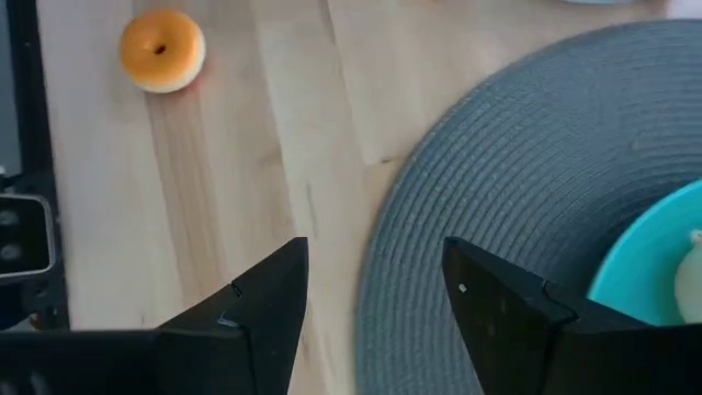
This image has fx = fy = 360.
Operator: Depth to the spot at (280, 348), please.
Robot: 0.074 meters
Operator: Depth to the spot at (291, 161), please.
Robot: 0.211 meters
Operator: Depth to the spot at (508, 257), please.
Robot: 0.199 meters
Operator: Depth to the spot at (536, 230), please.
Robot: 0.199 meters
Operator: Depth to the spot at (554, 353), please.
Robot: 0.062 meters
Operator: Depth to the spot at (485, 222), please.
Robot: 0.201 meters
